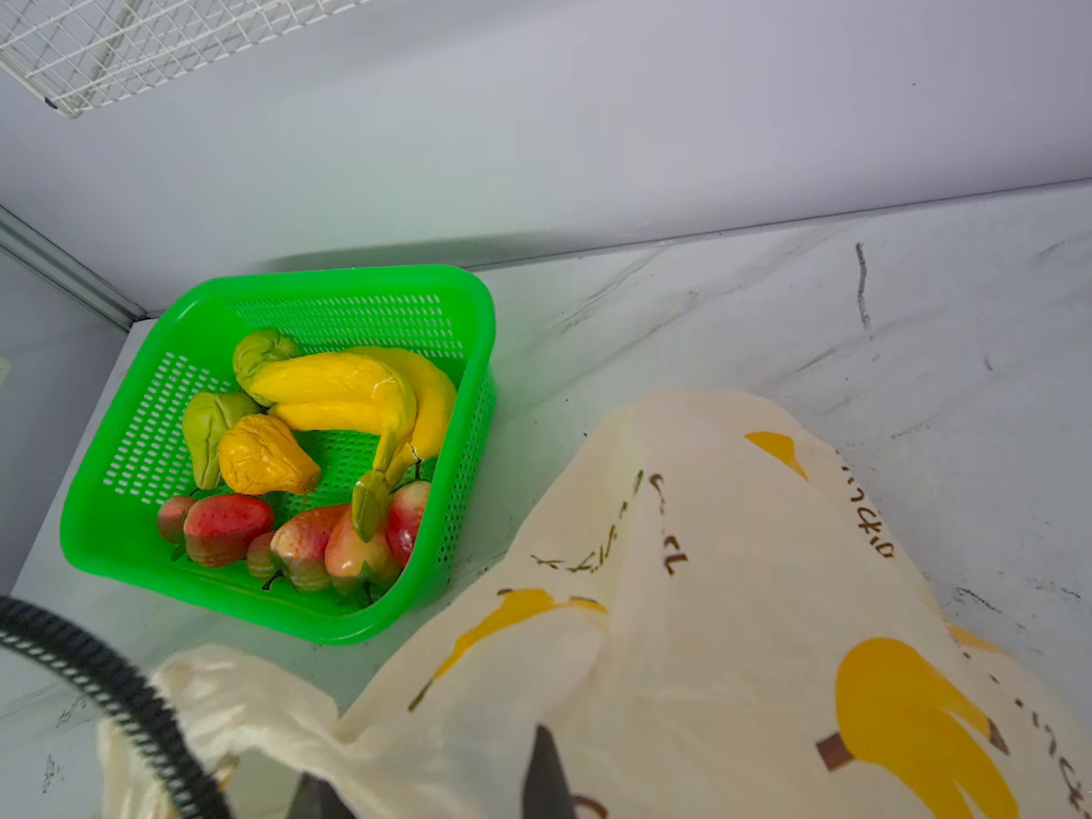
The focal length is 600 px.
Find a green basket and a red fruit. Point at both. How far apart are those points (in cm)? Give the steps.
Green basket: at (424, 307), depth ≈ 48.1 cm
Red fruit: at (229, 518), depth ≈ 50.7 cm
Difference across the image ≈ 23.4 cm
Depth difference = 50.7 - 48.1 = 2.6 cm
Distance = sqrt(difference across the image^2 + depth difference^2) = sqrt(23.4^2 + 2.6^2) = 23.5 cm
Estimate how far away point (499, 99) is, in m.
0.44
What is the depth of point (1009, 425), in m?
0.36
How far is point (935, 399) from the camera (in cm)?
37.9
